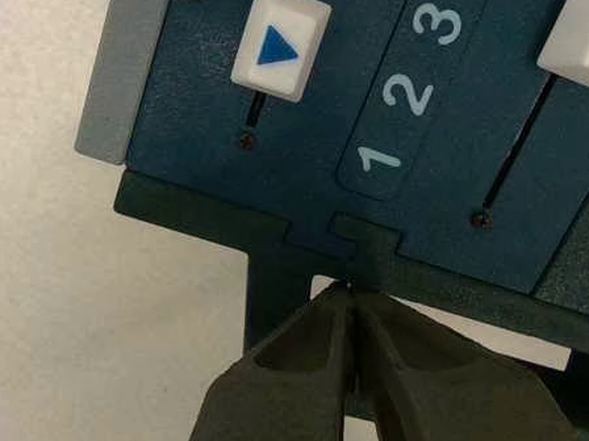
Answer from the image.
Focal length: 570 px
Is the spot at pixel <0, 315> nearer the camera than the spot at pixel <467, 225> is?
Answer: no
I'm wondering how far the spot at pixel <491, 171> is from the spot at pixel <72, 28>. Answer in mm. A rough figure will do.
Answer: approx. 143 millimeters
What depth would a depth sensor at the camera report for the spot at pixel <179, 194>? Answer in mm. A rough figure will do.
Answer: approx. 121 millimeters
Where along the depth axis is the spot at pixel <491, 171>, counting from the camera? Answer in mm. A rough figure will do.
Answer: approx. 123 millimeters
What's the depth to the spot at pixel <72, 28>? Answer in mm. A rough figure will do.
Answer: approx. 188 millimeters
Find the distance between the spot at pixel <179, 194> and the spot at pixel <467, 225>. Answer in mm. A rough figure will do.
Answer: approx. 64 millimeters
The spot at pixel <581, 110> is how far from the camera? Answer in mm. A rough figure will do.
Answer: approx. 119 millimeters
